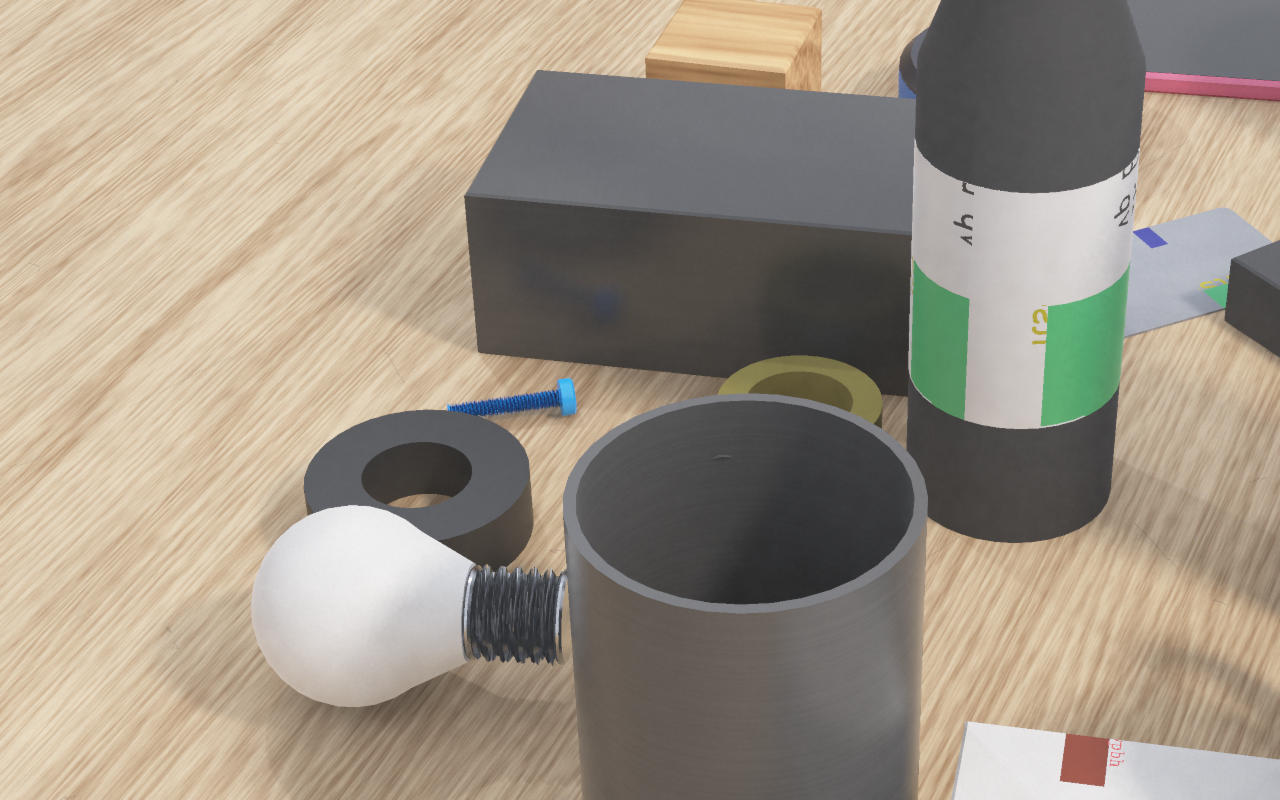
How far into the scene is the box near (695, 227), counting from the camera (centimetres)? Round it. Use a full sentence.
Relative to the camera, the box near (695, 227) sits at a depth of 77 cm.
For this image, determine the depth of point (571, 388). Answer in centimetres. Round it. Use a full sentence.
From where the picture was taken, point (571, 388) is about 78 cm away.
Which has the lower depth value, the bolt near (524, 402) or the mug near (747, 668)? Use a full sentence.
Looking at the bolt near (524, 402) and the mug near (747, 668), what sits nearer the lens is the mug.
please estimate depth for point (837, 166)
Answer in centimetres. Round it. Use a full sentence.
The image puts point (837, 166) at a depth of 79 cm.
